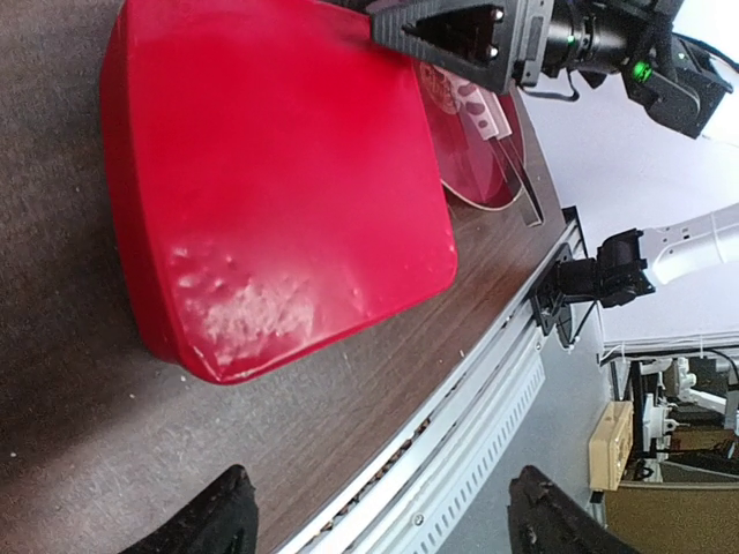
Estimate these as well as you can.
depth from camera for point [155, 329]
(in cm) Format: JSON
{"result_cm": 13.8}
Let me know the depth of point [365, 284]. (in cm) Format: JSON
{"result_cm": 18.4}
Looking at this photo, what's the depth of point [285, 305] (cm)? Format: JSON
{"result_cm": 15.2}
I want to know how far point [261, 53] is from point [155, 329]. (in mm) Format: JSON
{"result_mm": 129}
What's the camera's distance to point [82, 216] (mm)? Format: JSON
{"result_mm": 148}
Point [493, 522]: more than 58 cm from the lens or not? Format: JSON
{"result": false}
